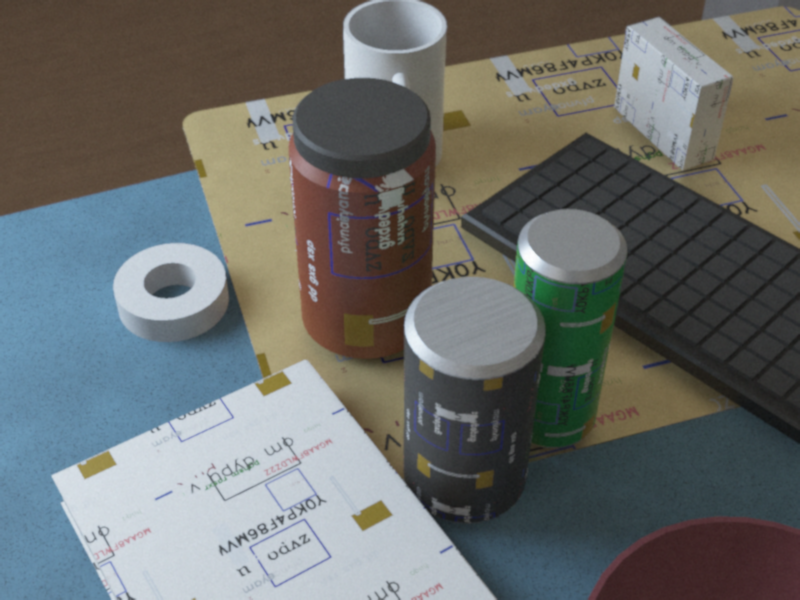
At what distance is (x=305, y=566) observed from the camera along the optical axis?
0.57m

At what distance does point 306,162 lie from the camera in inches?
24.09

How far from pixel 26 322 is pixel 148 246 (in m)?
0.10

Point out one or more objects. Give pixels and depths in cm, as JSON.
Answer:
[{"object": "can", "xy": [574, 315], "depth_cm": 57.2}]

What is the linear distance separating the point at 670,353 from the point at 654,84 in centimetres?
22.5

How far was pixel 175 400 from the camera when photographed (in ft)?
2.22

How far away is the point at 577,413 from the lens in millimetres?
628

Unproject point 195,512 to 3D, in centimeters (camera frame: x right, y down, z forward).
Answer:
(-10.3, 10.7, 59.0)

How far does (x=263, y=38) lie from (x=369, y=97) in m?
2.04

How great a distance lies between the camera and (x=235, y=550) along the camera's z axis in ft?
1.88

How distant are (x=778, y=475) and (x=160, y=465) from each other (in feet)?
1.09

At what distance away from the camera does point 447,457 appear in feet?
1.88

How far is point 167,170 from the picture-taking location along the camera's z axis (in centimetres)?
226.1

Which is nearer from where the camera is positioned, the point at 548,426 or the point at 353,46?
the point at 548,426

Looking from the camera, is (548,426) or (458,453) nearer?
(458,453)

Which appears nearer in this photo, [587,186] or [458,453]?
[458,453]

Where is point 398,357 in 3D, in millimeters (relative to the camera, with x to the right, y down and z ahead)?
(-1, 34, 699)

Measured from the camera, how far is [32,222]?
2.580ft
